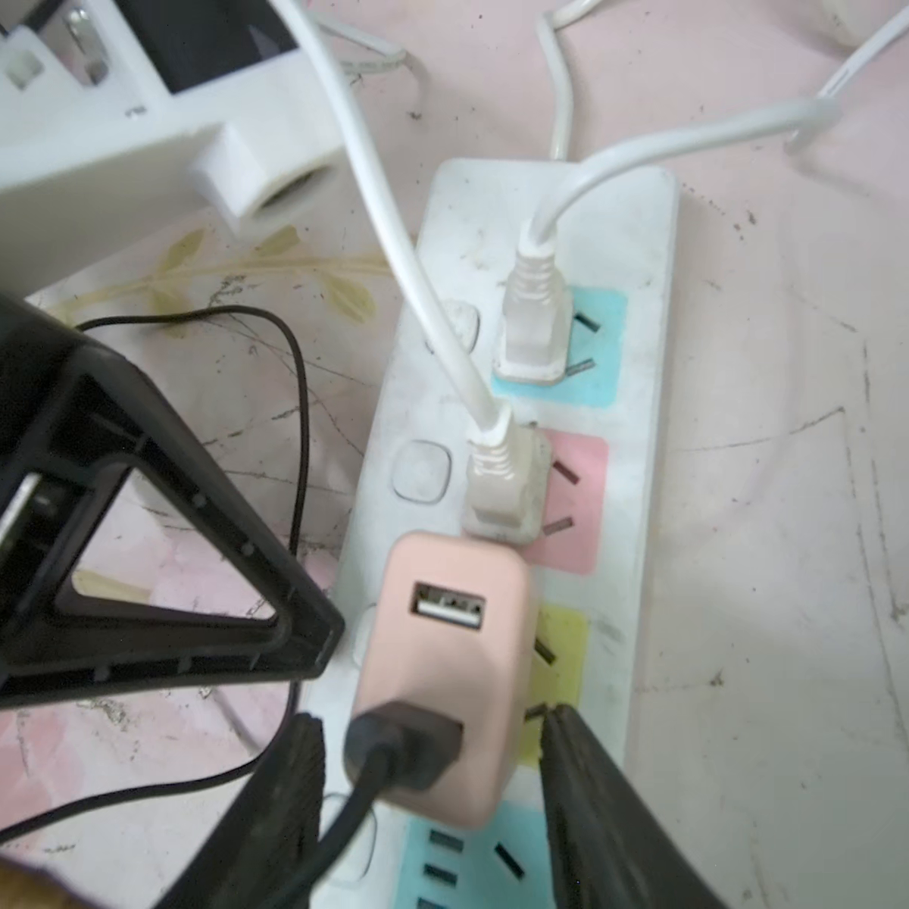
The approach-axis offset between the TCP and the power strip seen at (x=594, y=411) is 6.7 centimetres.
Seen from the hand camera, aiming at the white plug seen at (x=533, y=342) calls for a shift up.
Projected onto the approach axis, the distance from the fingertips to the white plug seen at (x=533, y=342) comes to 7.0 centimetres.
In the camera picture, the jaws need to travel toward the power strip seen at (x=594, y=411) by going up.
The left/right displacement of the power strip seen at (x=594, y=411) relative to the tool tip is 4.5 centimetres right.
